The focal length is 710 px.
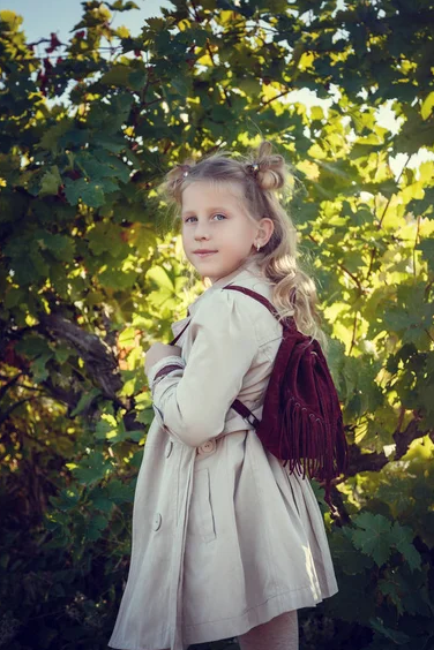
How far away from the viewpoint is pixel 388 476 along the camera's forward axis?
2841 mm

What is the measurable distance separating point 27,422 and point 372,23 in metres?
2.63

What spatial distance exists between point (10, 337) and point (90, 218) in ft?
2.35

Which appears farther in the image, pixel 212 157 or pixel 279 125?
pixel 279 125

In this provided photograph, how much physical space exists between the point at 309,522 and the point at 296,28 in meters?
2.03

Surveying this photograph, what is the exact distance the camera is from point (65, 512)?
2335 millimetres

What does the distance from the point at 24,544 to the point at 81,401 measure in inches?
35.1

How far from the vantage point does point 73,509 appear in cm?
233

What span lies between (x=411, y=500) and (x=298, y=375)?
3.88 feet

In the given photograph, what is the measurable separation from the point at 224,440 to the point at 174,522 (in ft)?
0.71

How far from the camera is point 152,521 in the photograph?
1.69 m

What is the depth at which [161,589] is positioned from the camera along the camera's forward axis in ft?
5.30

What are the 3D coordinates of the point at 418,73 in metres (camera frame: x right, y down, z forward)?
(0.74, -0.93, 2.59)

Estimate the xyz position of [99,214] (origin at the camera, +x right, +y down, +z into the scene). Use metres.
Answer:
(-0.50, -0.47, 2.97)

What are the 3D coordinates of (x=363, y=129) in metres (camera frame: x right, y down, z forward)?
(0.63, -0.85, 3.04)

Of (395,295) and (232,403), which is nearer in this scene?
(232,403)

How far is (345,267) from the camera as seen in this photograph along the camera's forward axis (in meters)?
2.90

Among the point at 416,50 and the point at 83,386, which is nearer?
the point at 416,50

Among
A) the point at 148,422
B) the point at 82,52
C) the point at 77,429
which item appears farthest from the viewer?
the point at 77,429

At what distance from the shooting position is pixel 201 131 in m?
3.09

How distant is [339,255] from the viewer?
296 cm

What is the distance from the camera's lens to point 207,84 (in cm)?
301

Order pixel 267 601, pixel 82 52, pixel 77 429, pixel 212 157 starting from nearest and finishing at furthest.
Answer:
1. pixel 267 601
2. pixel 212 157
3. pixel 82 52
4. pixel 77 429
